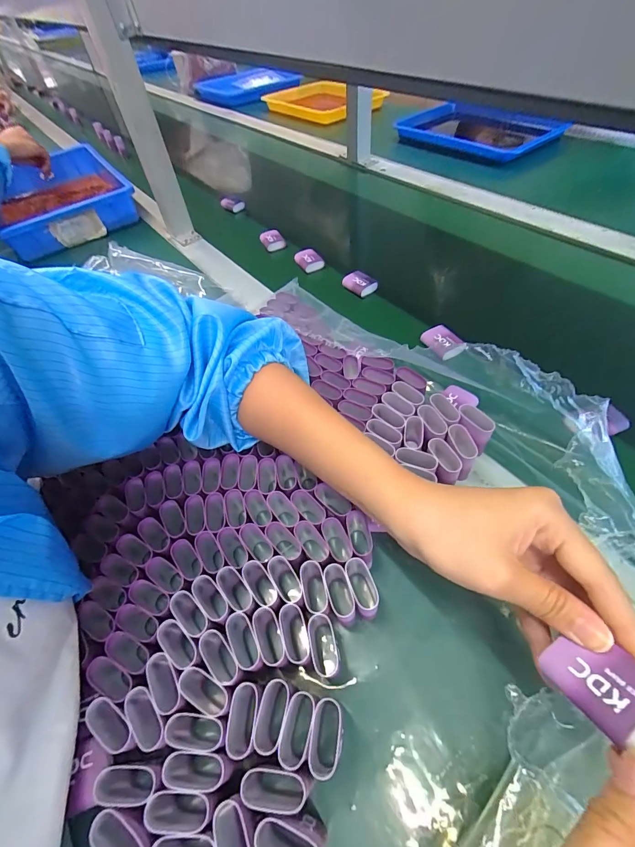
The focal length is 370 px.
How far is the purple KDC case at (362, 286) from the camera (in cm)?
52.6
